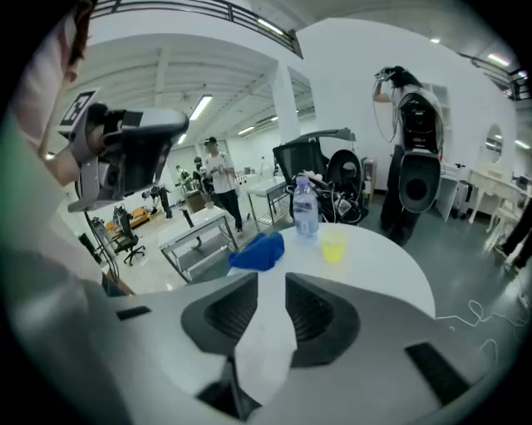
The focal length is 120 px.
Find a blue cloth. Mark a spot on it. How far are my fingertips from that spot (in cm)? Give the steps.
Where the fingertips would meet: at (263, 269), depth ≈ 10.7 cm
Blue cloth: at (259, 251), depth ≈ 30.5 cm
Forward = object depth - fingertip depth = 30.5 - 10.7 = 19.8 cm
Right of the fingertips ≈ -2.2 cm
Down from the fingertips ≈ 5.0 cm
Total distance = √(forward² + right² + down²) = √(19.8² + (-2.2)² + 5.0²) = 20.5 cm
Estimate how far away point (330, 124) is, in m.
1.882
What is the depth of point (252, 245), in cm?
31.9
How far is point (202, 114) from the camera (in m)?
2.796
